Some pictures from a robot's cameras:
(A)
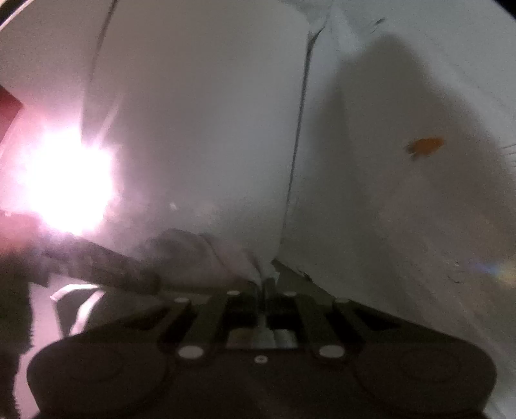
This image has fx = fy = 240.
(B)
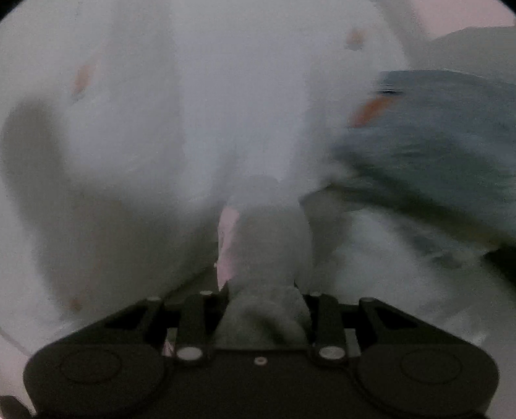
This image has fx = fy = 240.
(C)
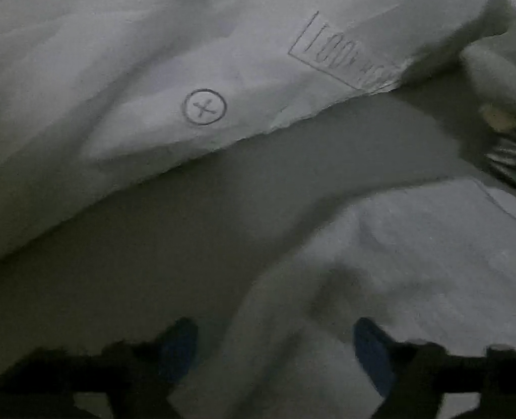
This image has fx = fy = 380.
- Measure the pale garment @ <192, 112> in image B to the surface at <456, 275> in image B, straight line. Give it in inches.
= 15.8
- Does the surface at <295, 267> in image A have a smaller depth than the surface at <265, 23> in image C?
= No
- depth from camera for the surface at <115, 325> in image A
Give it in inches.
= 2.4
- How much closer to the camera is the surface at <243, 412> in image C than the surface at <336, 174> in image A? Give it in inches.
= 10.2
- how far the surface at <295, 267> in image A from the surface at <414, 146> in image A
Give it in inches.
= 14.1
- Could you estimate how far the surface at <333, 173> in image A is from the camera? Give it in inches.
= 16.8
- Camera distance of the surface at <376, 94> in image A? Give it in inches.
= 13.2
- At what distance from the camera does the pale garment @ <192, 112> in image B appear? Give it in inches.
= 13.5
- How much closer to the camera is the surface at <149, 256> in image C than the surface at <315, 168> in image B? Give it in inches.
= 7.2
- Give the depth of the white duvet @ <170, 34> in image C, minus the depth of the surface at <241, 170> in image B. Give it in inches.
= -7.5
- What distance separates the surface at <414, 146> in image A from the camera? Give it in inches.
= 11.5
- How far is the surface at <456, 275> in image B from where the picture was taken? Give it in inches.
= 6.9
